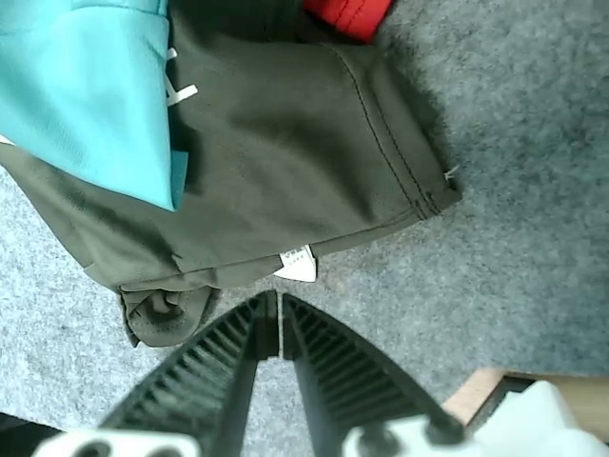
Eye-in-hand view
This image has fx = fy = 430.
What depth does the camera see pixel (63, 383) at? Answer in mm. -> Approx. 308 mm.
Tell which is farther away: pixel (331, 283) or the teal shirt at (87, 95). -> Pixel (331, 283).
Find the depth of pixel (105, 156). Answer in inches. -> Approx. 7.1 in.
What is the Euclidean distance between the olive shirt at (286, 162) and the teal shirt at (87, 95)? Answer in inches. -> Approx. 3.2 in.
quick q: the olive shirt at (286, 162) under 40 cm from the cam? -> Yes.
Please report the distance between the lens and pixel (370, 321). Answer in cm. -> Approx. 22.1 cm.
